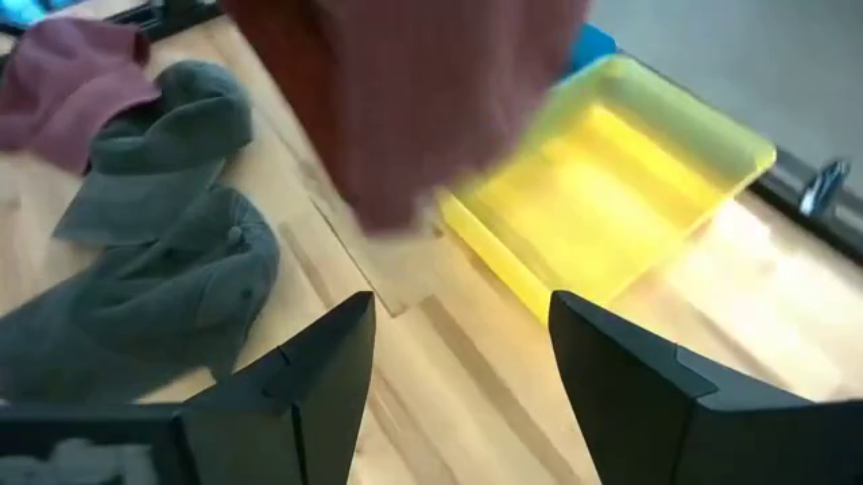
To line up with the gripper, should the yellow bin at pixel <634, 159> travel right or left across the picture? left
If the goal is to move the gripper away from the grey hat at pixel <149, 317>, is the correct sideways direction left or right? right
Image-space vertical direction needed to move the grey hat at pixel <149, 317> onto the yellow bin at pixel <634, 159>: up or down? up
